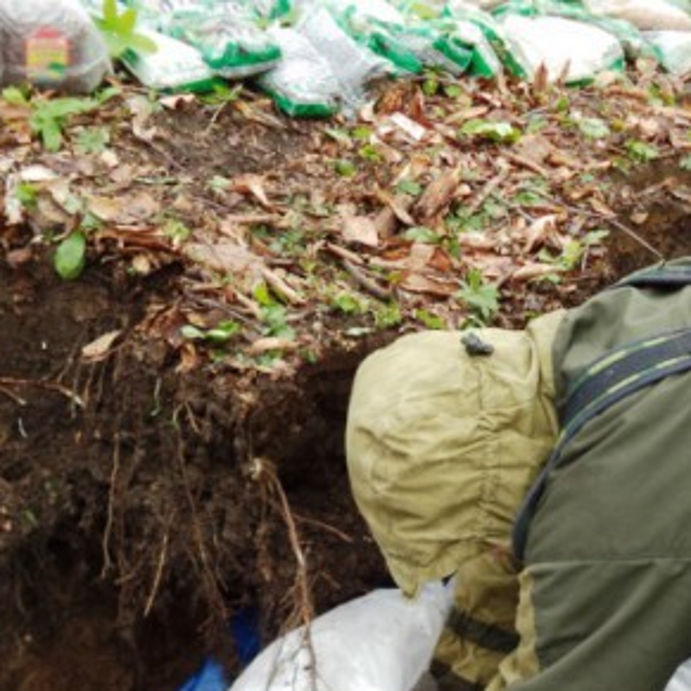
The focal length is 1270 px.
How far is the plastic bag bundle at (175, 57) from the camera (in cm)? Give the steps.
Edge pixels: (135, 52), (212, 84)
Real span ≈ 24.4 cm
Apparent span = √((212 − 135)² + (84 − 52)²) = 83 px
Distance = focal length × real span ÷ apparent span = 1270 × 24.4 ÷ 83 = 373.3 cm
